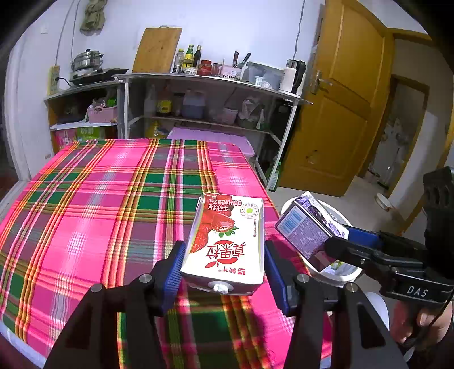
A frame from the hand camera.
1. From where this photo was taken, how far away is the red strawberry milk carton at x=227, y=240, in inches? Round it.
4 in
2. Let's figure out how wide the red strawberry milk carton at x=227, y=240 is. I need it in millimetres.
50 mm
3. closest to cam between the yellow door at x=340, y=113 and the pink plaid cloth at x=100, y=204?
the pink plaid cloth
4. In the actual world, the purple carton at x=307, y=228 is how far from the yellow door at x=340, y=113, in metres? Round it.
1.35 m
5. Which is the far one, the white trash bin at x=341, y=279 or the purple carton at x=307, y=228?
the white trash bin
